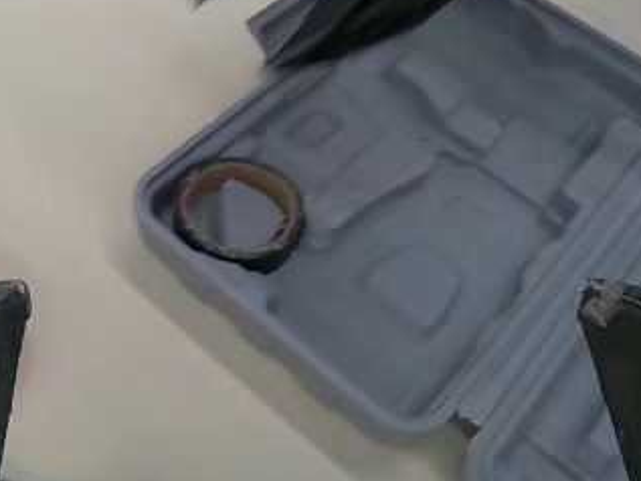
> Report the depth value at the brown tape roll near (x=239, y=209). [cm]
I'd estimate 26.1cm.
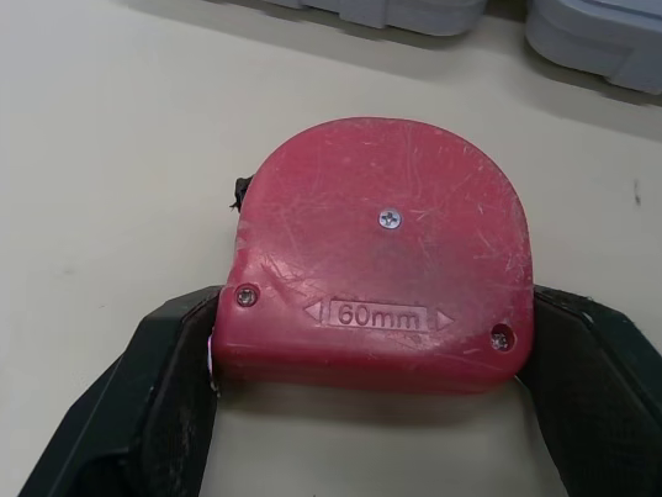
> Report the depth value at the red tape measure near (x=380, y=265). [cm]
I'd estimate 8.4cm.
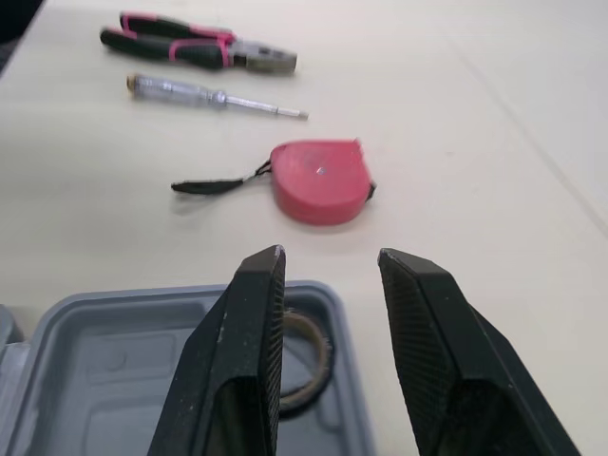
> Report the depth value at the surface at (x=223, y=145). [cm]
I'd estimate 25.1cm.
